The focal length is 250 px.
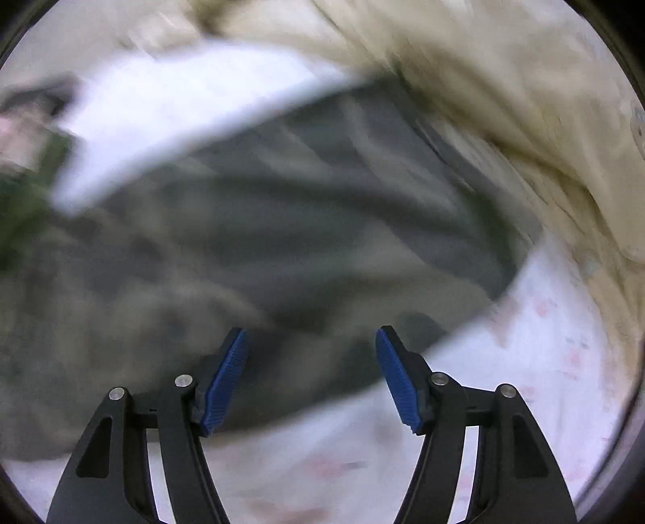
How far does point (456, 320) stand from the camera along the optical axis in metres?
0.148

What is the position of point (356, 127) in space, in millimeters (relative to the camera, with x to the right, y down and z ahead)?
(41, -134, 206)

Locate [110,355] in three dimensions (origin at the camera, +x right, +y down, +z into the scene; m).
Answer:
(-0.169, 0.072, 0.147)

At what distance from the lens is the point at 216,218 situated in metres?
0.188

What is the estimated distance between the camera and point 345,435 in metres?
0.124

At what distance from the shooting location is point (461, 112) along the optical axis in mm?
190

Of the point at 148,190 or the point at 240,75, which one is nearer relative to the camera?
the point at 148,190

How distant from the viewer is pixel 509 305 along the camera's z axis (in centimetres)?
15.4

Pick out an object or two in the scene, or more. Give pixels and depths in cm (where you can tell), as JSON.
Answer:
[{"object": "sheet", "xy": [524, 363]}, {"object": "pants", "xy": [282, 226], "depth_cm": 18.4}, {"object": "rumpled cream duvet", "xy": [504, 101]}]

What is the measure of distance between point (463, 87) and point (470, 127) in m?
0.058

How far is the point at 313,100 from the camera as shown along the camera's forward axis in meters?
0.228

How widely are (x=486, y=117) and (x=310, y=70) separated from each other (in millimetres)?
256

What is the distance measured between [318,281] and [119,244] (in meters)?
0.189

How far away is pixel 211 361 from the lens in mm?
83

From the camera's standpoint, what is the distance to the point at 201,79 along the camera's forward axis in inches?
11.76

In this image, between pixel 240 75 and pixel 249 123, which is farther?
pixel 240 75

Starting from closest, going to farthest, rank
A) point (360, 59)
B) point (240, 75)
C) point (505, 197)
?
point (505, 197)
point (360, 59)
point (240, 75)

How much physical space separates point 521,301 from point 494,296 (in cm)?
3.6
